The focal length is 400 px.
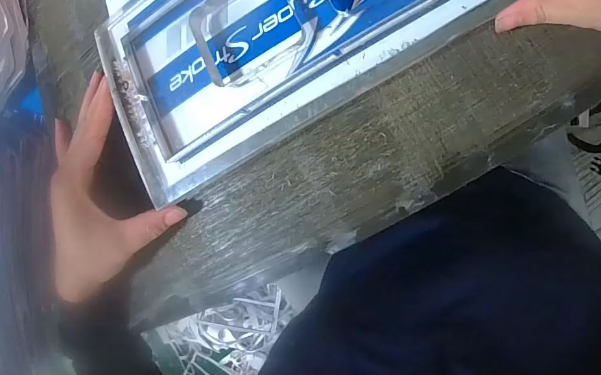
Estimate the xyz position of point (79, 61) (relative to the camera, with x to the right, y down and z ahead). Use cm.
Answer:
(-20.4, -9.9, 30.6)

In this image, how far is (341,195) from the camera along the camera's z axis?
254 millimetres

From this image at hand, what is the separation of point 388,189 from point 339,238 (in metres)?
0.046

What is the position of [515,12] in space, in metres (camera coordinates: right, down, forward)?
(0.121, -0.098, 0.187)

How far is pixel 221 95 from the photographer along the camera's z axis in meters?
0.259

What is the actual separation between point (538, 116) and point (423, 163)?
3.14 inches

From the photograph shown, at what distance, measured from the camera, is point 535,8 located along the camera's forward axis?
0.182 m

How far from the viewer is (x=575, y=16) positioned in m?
0.175

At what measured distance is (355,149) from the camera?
24.9 centimetres

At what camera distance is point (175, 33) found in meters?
0.262

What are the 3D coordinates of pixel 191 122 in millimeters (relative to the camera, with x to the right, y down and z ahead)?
(-76, -42, 265)

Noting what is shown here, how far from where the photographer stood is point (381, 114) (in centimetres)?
24.2

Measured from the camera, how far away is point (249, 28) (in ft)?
0.840

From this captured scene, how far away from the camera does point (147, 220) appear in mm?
268
